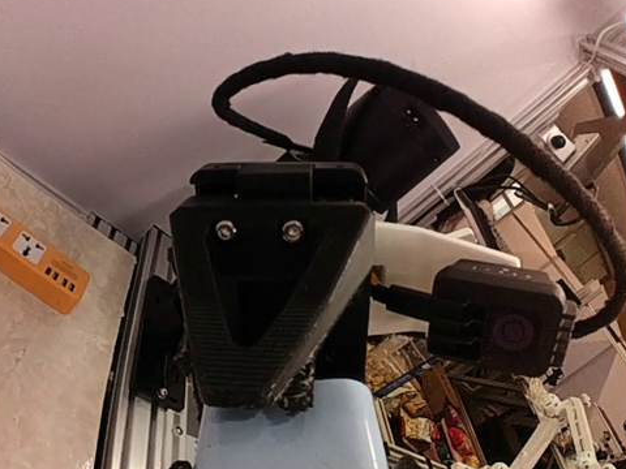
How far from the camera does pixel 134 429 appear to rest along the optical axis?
1.397 ft

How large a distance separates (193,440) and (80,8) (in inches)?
21.65

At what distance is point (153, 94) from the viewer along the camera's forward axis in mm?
574

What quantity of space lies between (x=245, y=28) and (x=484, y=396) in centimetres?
373.1

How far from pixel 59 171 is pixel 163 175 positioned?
15.9cm

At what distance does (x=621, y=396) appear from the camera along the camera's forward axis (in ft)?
9.376

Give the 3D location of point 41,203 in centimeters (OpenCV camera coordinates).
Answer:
(-35.1, -4.3, 52.5)

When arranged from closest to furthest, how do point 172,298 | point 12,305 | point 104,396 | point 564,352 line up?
point 564,352
point 12,305
point 104,396
point 172,298

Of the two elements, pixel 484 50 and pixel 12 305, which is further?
pixel 484 50

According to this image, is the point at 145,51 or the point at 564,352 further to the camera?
the point at 145,51

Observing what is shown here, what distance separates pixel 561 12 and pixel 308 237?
697mm

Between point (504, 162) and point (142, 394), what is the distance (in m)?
0.635

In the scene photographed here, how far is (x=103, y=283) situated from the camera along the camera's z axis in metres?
0.535

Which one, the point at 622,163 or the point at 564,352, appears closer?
the point at 564,352

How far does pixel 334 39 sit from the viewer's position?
57.9cm

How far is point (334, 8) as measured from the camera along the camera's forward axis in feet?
1.819

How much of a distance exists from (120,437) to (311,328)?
396 mm

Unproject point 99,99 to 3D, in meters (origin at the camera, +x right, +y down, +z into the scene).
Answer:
(-0.286, -0.185, 0.560)

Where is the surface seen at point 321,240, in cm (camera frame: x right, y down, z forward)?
(0.2, 0.2, 13.6)

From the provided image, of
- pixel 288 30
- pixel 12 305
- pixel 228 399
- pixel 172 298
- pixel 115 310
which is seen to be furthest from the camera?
pixel 172 298

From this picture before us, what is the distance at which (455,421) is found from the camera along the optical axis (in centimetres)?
266.9

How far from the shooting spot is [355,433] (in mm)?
88

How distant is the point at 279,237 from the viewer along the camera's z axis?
138 millimetres
